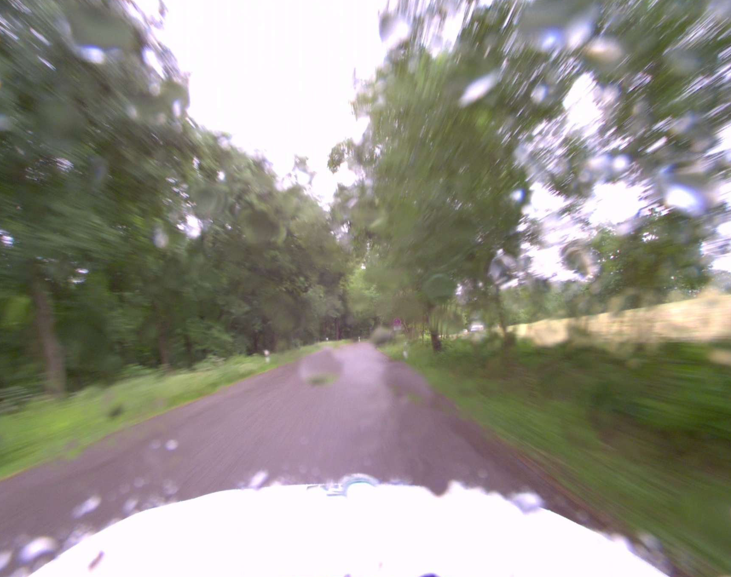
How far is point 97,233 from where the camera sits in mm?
11042

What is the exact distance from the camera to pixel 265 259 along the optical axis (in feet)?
82.9

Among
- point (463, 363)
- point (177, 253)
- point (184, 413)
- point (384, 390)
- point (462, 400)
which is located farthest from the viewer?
point (177, 253)

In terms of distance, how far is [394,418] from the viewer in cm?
699

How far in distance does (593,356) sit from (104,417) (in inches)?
454

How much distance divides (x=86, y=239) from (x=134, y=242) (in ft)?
17.1

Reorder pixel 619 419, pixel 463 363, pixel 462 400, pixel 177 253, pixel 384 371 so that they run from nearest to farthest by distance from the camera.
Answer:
pixel 619 419
pixel 462 400
pixel 384 371
pixel 463 363
pixel 177 253

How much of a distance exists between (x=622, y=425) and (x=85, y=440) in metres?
8.04

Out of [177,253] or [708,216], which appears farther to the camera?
[177,253]

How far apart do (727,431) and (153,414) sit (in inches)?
363

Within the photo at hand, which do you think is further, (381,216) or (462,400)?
(462,400)

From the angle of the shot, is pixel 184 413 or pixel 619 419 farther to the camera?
pixel 184 413

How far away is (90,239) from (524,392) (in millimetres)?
11741

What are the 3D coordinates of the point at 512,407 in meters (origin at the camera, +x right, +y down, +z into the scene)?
(2.70, 2.19, 7.69)

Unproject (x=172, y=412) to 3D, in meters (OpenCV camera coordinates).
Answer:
(-4.04, 2.56, 8.16)

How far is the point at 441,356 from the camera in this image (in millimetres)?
18905

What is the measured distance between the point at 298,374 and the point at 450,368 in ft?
20.2

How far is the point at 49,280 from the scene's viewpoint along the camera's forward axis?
12693 mm

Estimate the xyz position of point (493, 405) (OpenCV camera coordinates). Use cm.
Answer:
(252, 230, 823)

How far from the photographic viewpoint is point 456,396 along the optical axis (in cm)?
973

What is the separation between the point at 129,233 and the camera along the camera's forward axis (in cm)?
1505

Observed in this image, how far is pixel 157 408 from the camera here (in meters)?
9.10

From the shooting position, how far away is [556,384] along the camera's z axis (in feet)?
29.5
